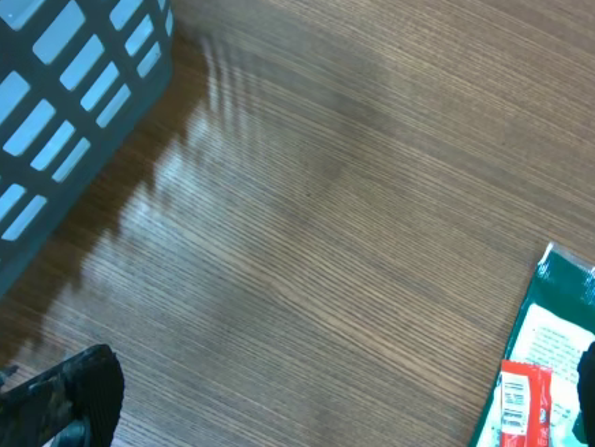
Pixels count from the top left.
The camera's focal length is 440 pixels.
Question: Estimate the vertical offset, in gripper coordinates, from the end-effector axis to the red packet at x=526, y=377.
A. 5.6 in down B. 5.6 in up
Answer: A. 5.6 in down

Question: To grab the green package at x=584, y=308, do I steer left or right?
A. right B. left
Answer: A. right

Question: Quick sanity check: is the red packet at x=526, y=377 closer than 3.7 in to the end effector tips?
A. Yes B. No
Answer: B. No

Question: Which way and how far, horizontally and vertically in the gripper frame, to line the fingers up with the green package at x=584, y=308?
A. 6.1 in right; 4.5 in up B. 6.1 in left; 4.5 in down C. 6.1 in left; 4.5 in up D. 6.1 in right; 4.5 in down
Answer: D. 6.1 in right; 4.5 in down

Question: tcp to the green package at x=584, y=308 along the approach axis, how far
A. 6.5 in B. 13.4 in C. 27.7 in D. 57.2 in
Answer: A. 6.5 in

